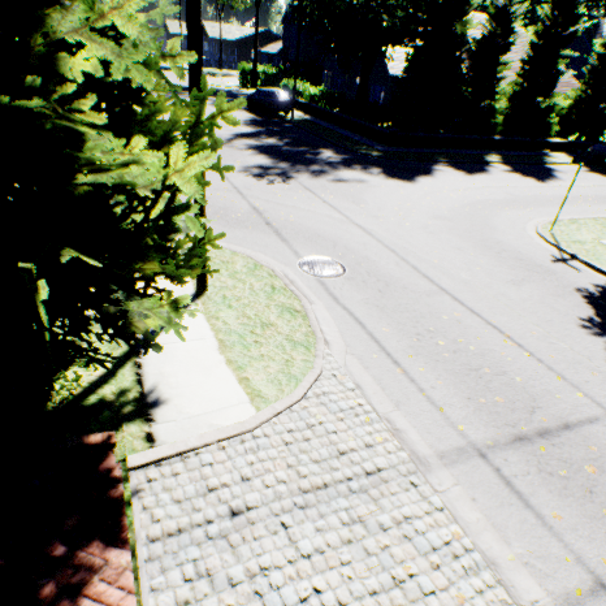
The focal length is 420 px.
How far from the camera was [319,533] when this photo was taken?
164 inches

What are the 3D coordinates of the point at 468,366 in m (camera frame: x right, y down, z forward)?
(2.86, 1.11, 7.18)

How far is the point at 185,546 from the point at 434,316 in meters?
6.40

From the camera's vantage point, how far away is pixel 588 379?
23.8ft

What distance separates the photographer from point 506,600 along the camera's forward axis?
3.82 m

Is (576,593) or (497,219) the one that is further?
(497,219)

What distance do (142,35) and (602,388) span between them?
8.11m

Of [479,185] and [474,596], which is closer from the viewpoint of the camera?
[474,596]

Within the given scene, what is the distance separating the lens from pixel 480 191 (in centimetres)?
1843

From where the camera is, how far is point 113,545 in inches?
152

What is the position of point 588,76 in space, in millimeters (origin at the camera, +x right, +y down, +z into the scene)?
(19865, -15643, 30949)

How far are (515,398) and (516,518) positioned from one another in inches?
91.3

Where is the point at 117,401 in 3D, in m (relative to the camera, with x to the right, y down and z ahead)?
(-2.51, 1.34, 5.48)

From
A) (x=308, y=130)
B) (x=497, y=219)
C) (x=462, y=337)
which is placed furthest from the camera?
(x=308, y=130)

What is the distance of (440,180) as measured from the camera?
19543 mm

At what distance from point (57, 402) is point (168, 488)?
2.01 m

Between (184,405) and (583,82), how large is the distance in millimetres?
38240

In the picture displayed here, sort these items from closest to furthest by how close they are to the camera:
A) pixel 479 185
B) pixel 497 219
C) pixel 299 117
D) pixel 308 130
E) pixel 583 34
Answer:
pixel 497 219
pixel 479 185
pixel 308 130
pixel 299 117
pixel 583 34

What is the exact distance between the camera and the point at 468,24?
82.0 feet

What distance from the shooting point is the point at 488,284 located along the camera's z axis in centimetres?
1026

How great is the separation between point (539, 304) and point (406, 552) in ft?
24.2

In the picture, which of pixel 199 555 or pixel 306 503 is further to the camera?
pixel 306 503

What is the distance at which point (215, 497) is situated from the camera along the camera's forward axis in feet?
14.5
